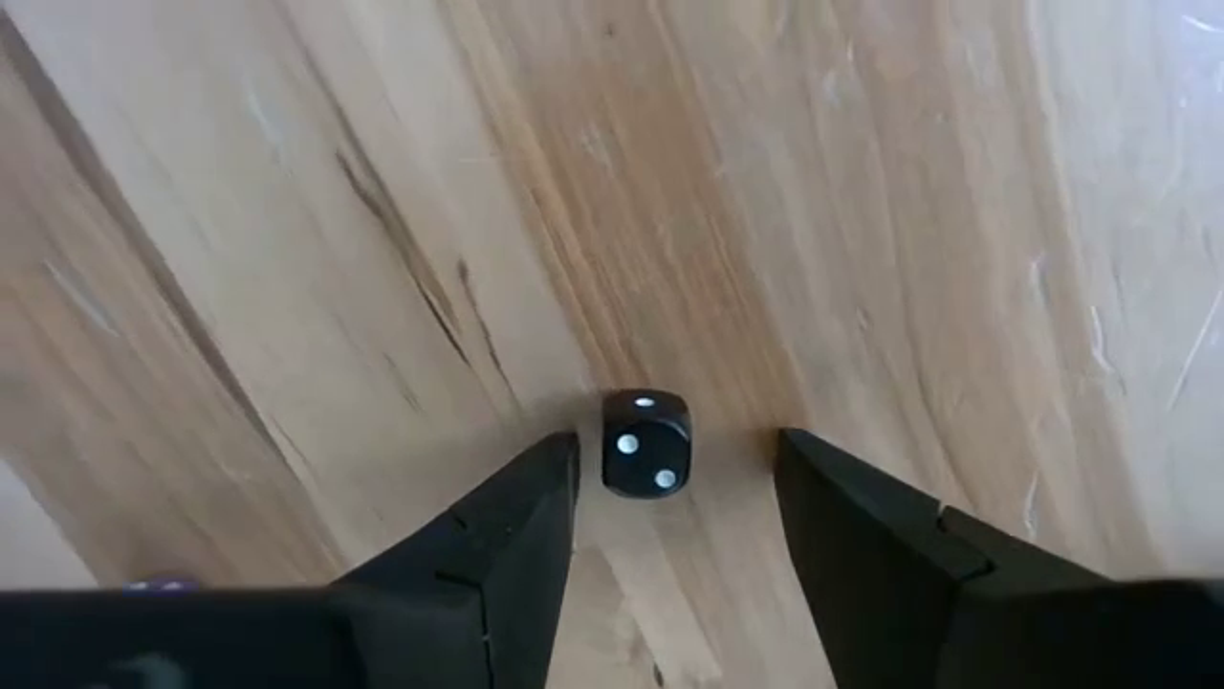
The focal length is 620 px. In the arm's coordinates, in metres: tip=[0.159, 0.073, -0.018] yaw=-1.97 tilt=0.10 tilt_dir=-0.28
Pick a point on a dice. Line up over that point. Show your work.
Dice: at (647, 427)
Where the gripper would land: (685, 449)
Offset right in the picture ≈ -0.008 m
Offset up in the picture ≈ 0.008 m
Picture right, in the arm's axes = (cos(yaw), sin(yaw)) = (cos(-1.97), sin(-1.97)) = (-0.389, -0.921)
Picture up, in the arm's axes = (-sin(yaw), cos(yaw)) = (0.921, -0.389)
Move = offset right × picture right + offset up × picture up = -0.008 × (-0.389, -0.921) + 0.008 × (0.921, -0.389) = (0.010, 0.004) m
New position = tip + move = (0.159, 0.073) + (0.010, 0.004) = (0.169, 0.077) m
Length of the move = √(0.010² + 0.004²) = 0.011 m
Lined up already (within 0.02 m)? 0.011 < 0.02, so yes
